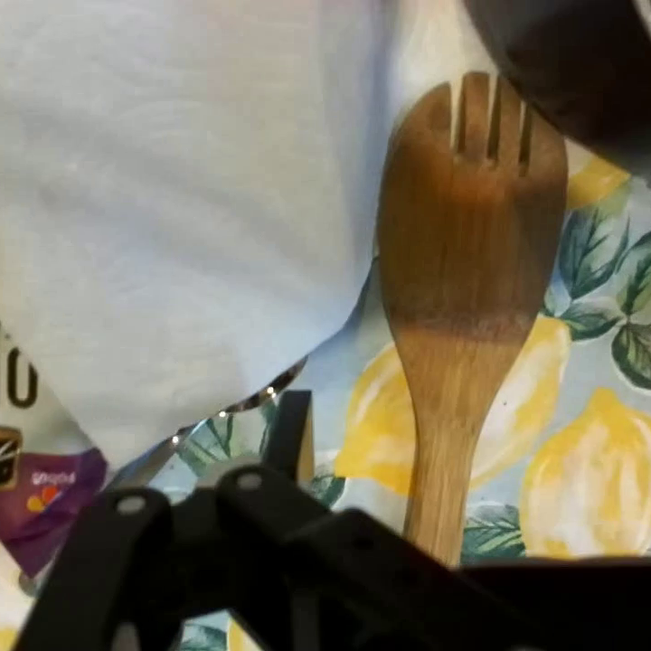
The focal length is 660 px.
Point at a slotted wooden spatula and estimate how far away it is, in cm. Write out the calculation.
Position in the image: (466, 253)
Endpoints: (383, 303), (531, 329)
Size in the image = sqrt((531 - 383)^2 + (329 - 303)^2) = 150 px
Physical size: about 5.2 cm
Distance from the camera = focal length * physical size / size in the image = 660 * 5.2 / 150 = 22.9 cm
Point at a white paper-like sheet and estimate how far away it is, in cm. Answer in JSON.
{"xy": [149, 199], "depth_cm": 14.6}
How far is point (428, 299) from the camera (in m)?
0.212
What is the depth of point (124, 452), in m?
0.147
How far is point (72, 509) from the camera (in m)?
0.152
